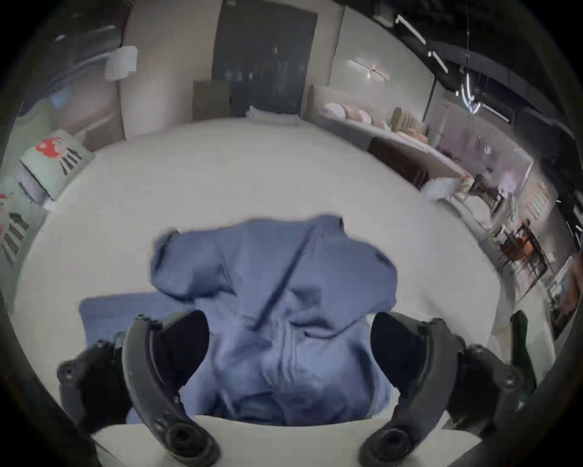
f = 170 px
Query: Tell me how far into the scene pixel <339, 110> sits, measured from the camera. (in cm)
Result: 214.3 centimetres
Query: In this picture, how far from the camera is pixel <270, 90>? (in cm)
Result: 202.2 centimetres
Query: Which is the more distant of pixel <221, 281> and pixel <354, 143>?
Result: Pixel <354, 143>
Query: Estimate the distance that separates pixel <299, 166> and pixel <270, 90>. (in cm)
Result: 254.8 centimetres
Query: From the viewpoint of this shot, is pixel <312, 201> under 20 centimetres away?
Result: No
